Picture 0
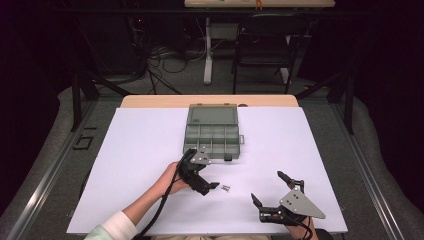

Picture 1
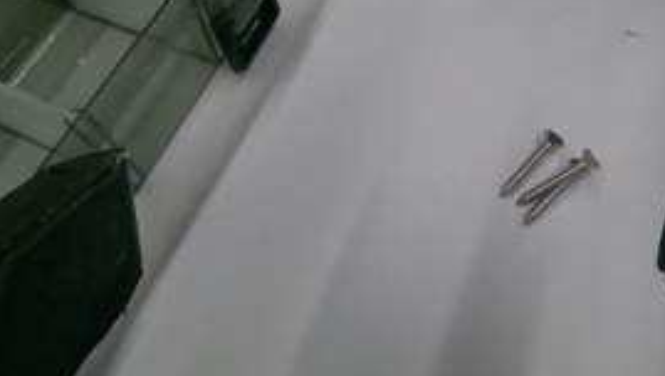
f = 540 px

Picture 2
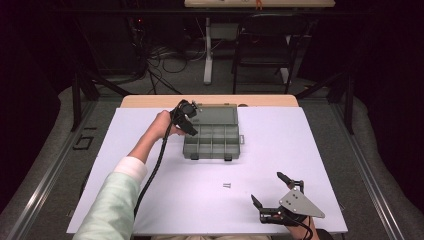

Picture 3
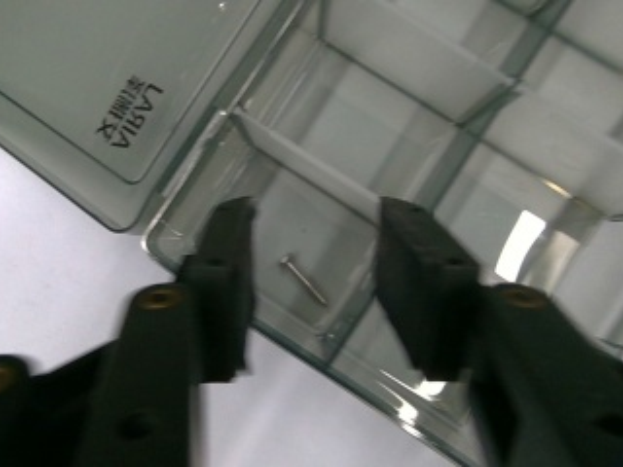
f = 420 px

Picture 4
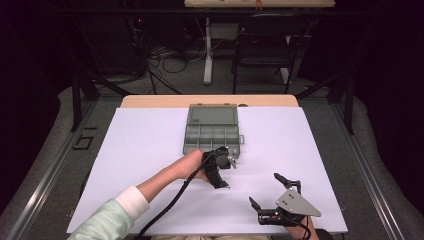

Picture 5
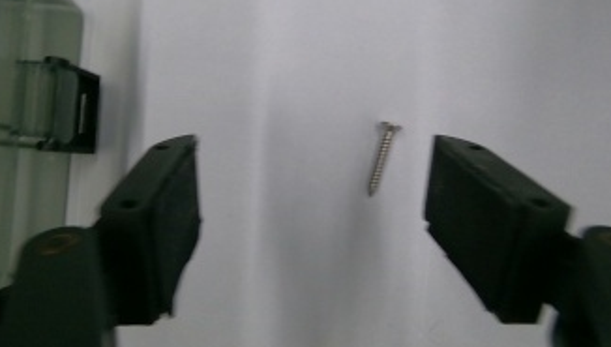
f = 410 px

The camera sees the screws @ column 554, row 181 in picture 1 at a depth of 0.155m.
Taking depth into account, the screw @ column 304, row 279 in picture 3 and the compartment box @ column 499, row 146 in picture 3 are 0.087m apart.
